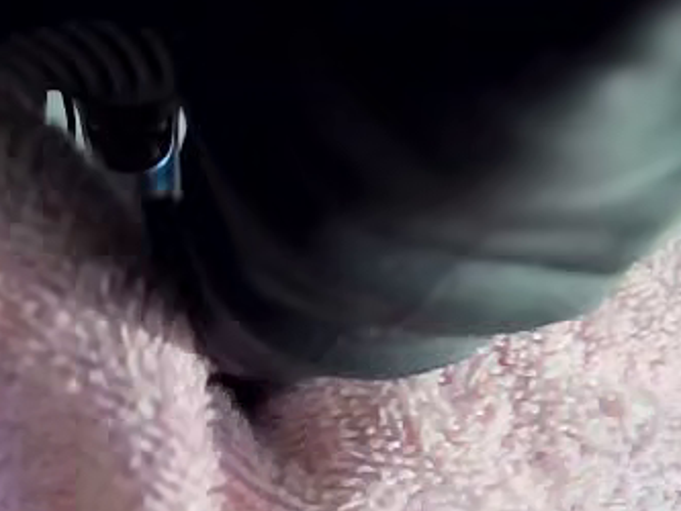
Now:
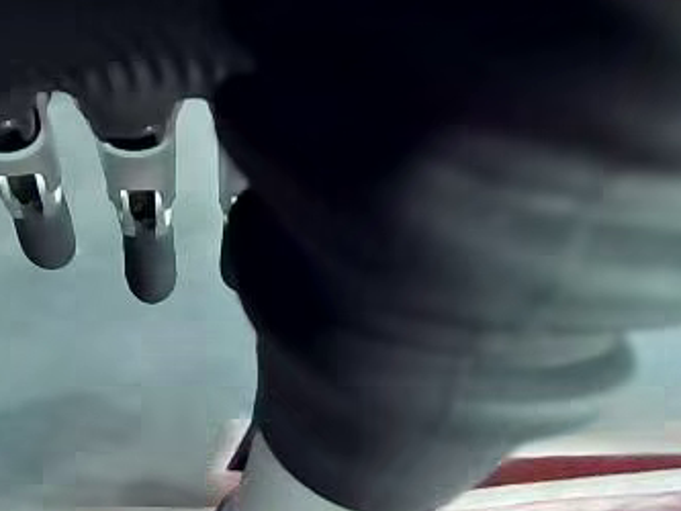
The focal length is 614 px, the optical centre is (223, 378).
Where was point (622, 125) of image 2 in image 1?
on the gripper
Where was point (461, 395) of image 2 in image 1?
moved
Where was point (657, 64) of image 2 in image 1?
on the gripper
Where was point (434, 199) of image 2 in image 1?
on the gripper
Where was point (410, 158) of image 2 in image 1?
on the gripper
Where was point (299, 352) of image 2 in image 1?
on the gripper
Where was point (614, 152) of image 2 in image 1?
on the gripper
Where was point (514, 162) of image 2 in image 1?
on the gripper
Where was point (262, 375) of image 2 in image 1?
on the gripper
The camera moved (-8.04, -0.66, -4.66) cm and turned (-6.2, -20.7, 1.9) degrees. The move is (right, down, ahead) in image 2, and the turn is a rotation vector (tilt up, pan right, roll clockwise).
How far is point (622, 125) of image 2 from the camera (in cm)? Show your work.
Same point in image 1: it moves with the camera, so can't triangulate
Depth by eye ~ 4.3 cm
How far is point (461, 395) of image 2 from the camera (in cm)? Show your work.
Same point in image 1: it moved, so can't triangulate
Depth by eye ~ 5.9 cm
